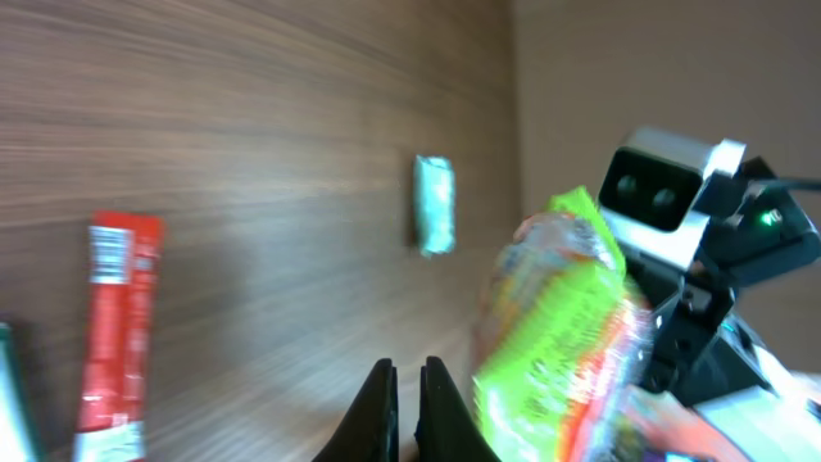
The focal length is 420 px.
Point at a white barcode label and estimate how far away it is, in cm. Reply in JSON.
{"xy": [109, 238], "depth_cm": 24.1}
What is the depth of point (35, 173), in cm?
21.6
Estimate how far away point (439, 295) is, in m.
0.589
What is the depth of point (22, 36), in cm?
21.2
